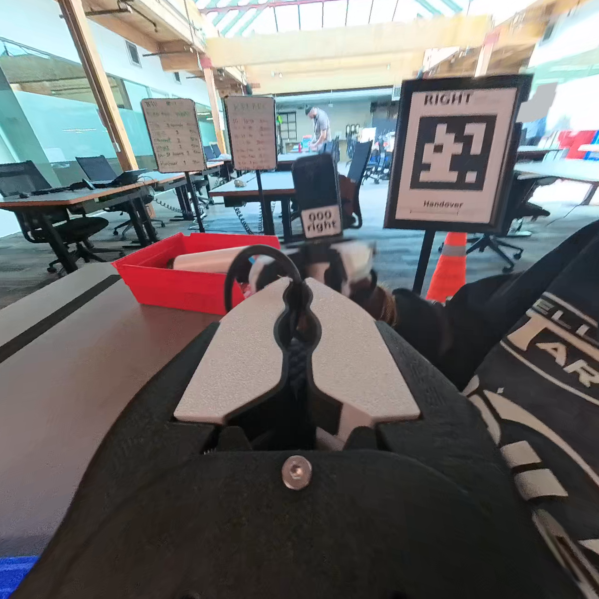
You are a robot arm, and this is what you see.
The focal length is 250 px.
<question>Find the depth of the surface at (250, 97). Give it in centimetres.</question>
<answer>Somewhere near 123.2 cm.</answer>
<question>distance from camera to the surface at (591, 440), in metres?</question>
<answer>It's about 0.183 m away.</answer>
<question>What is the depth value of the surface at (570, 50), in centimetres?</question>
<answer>That's 403.3 cm.</answer>
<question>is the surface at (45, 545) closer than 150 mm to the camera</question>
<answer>No</answer>
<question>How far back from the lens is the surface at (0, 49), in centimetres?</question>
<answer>Estimated at 349.6 cm.</answer>
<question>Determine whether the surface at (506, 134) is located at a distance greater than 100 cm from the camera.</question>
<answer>No</answer>
